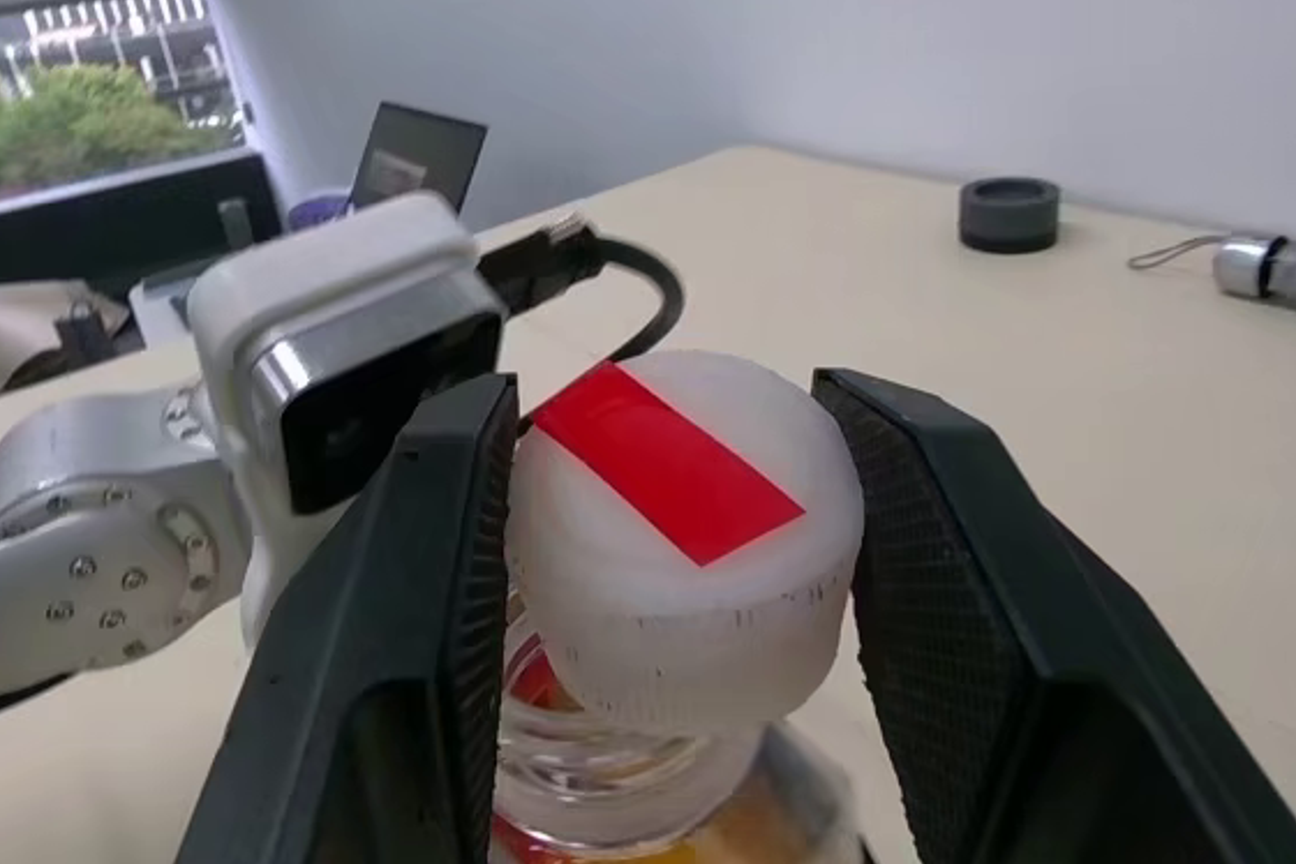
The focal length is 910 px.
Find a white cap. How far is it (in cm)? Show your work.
Position in the image: (684, 527)
Edges: (686, 352), (686, 731)
Apparent size = 731 - 352 = 379 px
Actual size ≈ 3.7 cm
Distance = focal length * actual size / apparent size = 910 * 3.7 / 379 = 8.9 cm
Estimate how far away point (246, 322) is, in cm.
15.2
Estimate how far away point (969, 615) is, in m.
0.064
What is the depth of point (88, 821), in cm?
30.1
